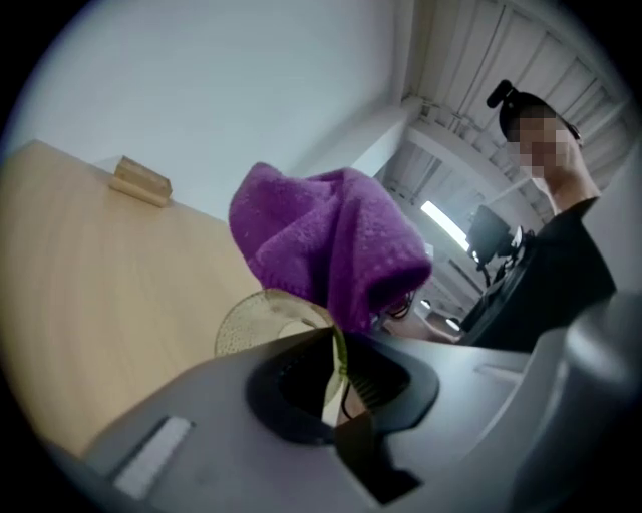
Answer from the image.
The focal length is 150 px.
**Which object lies further away from the lens, point [305, 347] or point [200, 168]? Format: JSON**
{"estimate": "point [200, 168]"}

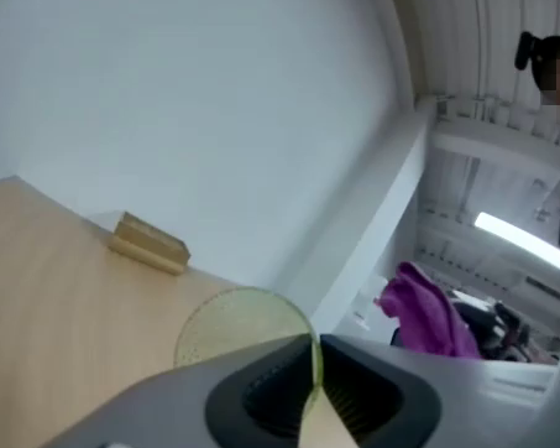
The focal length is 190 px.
**Which object lies further away from the lens, point [433, 102] or the mug at [229, 323]? Format: JSON**
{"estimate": "point [433, 102]"}

